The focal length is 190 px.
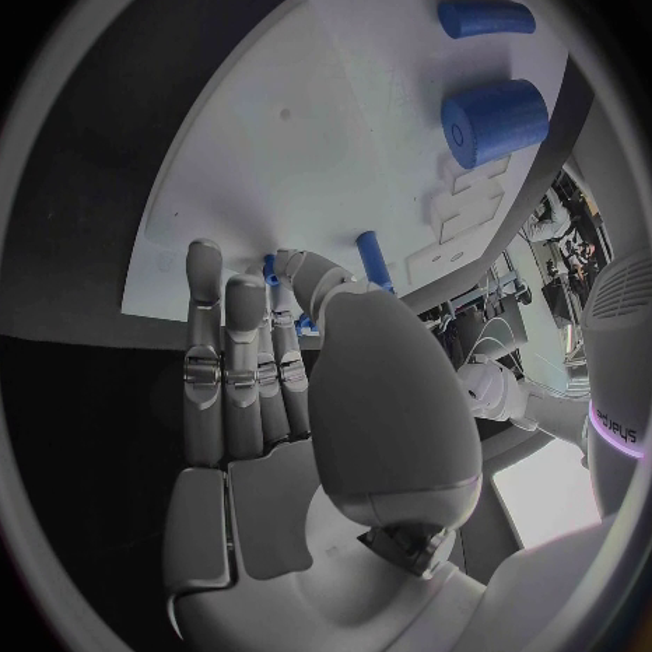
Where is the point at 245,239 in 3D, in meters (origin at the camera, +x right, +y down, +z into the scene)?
(-0.047, -0.041, 0.101)

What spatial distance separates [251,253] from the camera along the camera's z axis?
4.41 inches

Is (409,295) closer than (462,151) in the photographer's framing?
No

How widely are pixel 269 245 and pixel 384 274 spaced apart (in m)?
0.078

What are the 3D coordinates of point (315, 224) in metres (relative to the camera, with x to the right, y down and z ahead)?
(-0.007, -0.053, 0.115)

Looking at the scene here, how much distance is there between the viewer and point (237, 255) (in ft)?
0.354

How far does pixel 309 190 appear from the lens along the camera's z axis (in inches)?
3.67

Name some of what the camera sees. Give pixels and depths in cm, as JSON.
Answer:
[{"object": "small blue peg", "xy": [372, 260], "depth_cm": 12.7}]

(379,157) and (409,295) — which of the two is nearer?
(379,157)

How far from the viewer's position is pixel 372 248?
5.05 inches

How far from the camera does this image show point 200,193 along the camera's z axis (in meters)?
0.066

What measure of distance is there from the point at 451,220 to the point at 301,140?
0.128 meters

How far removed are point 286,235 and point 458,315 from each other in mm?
1673

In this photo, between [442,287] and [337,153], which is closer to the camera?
[337,153]

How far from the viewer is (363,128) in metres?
0.072

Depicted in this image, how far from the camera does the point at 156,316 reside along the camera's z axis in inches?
5.60

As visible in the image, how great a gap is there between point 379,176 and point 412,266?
14.8 cm

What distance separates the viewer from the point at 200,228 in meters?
0.081
